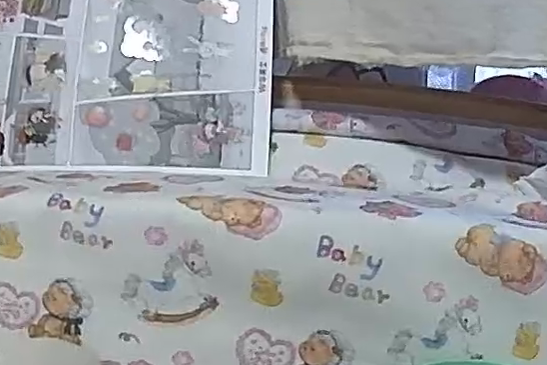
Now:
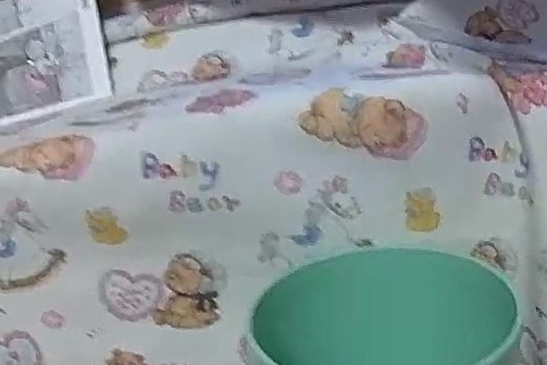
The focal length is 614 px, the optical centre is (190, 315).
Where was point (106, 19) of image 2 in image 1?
[275, 107]
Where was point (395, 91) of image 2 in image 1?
[532, 238]
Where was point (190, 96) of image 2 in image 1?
[357, 198]
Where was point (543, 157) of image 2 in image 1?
out of view
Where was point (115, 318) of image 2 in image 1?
out of view
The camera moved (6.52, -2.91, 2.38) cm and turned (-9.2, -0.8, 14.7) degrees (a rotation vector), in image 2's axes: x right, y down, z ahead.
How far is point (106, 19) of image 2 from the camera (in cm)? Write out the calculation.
In image 1: (275, 107)
Lens distortion: too large to triangulate
Estimated depth ≈ 32.0 cm
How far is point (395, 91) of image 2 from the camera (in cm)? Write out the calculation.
In image 1: (532, 238)
Lens distortion: too large to triangulate
Estimated depth ≈ 21.6 cm
